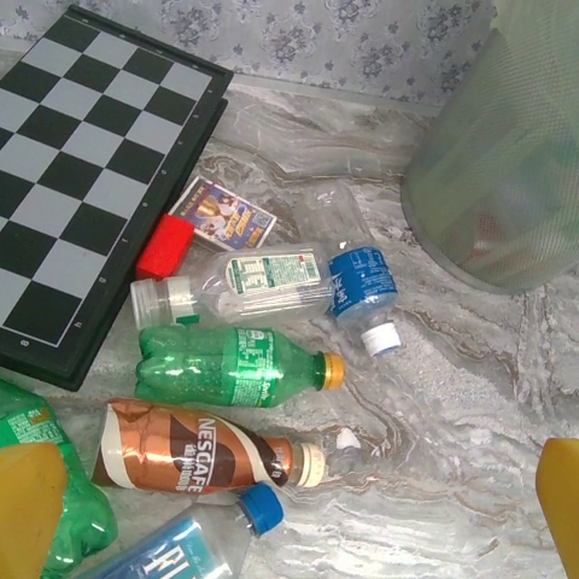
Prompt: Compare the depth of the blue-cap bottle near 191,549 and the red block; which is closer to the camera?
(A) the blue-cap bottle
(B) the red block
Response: (A)

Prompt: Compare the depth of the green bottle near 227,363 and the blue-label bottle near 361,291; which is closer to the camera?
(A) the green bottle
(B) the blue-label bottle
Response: (A)

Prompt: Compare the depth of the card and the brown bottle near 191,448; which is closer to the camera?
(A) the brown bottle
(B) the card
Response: (A)

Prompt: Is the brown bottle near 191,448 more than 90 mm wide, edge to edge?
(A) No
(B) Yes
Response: (A)

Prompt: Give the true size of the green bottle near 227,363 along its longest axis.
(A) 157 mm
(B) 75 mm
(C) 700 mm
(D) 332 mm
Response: (A)

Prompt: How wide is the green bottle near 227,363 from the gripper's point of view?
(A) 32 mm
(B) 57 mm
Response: (B)

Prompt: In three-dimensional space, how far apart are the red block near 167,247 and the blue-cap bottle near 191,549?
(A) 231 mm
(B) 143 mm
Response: (A)

